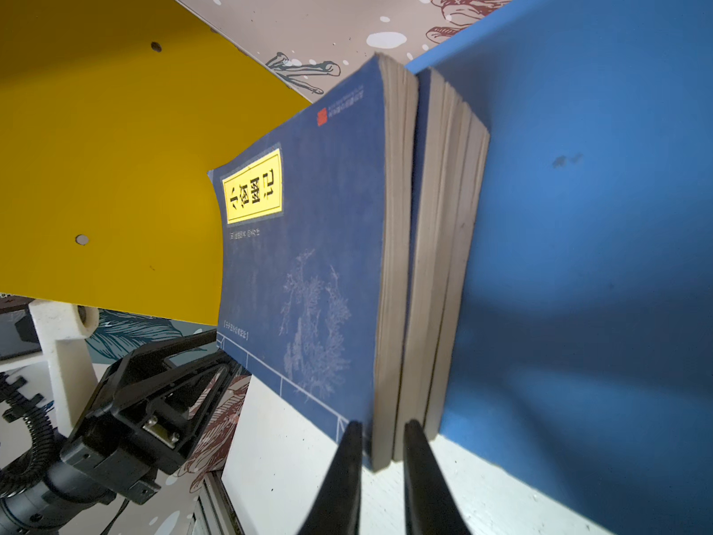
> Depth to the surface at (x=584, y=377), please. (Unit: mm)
88 mm or so.
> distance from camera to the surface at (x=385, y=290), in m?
0.10 m.
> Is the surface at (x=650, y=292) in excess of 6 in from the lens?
No
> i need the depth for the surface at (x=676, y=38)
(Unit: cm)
That's 8 cm.
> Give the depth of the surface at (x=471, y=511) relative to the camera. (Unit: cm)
About 23 cm.
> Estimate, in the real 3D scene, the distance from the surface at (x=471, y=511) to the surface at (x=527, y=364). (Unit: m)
roughly 0.20 m
